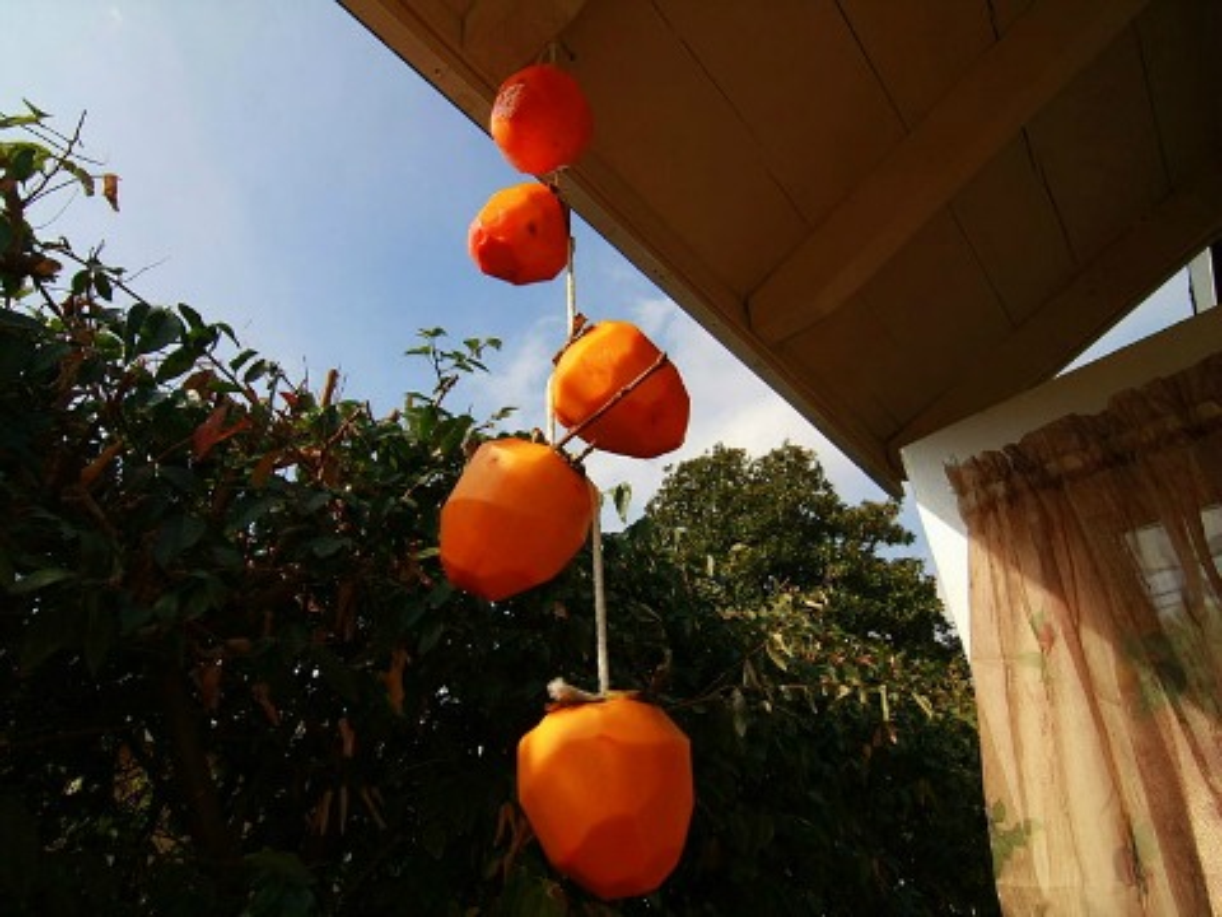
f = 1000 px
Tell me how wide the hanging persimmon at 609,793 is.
6.4 cm
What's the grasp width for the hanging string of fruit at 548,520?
10.3 cm
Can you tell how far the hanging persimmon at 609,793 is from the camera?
37.3 cm
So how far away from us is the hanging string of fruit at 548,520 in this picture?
41.2 cm
